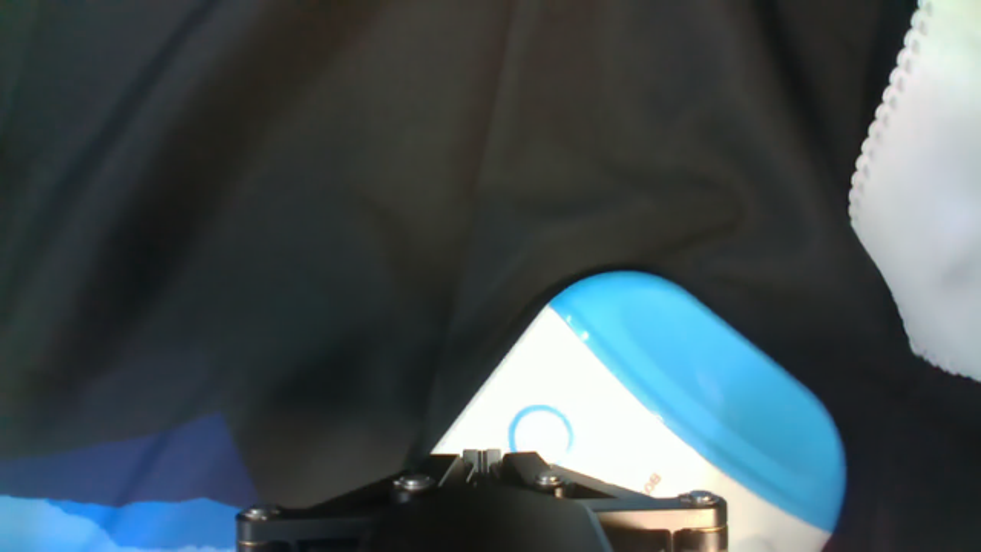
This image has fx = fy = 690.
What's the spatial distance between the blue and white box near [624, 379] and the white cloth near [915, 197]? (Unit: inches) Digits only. 6.2
